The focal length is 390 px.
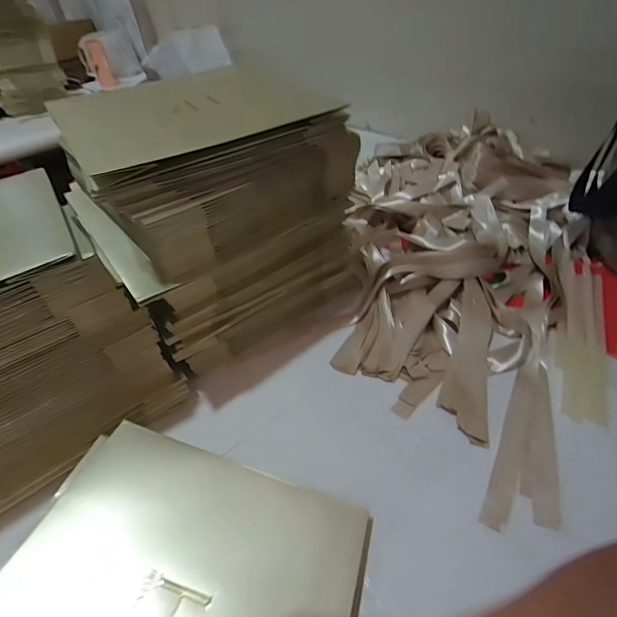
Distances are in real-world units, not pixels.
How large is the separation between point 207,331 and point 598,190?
2.220 ft

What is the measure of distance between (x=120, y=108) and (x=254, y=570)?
55.9 centimetres

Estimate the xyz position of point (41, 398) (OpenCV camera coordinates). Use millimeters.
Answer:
(-297, 101, 430)

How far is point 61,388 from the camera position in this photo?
442 mm

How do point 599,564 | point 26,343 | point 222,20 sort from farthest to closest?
point 222,20 > point 26,343 > point 599,564

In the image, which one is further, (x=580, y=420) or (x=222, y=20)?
(x=222, y=20)

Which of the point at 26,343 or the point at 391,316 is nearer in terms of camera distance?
the point at 26,343

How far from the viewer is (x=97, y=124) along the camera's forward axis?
509mm

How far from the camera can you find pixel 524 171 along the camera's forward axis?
803mm

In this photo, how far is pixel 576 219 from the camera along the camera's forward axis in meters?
0.673

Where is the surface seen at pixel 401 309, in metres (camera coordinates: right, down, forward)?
(0.147, 0.001, 0.609)

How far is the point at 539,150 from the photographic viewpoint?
0.905 metres

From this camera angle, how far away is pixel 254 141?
0.428 m

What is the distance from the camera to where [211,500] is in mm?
384

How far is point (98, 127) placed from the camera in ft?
1.669

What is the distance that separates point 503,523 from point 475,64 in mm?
1095

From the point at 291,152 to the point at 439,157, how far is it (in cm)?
52.6

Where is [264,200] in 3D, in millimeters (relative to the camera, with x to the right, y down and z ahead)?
(-53, -130, 465)

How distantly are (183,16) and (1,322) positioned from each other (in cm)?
201.6

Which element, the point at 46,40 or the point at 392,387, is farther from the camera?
the point at 46,40

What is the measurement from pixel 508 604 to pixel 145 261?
459 millimetres

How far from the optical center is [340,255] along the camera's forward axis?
0.604 metres

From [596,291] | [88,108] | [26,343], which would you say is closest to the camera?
[26,343]
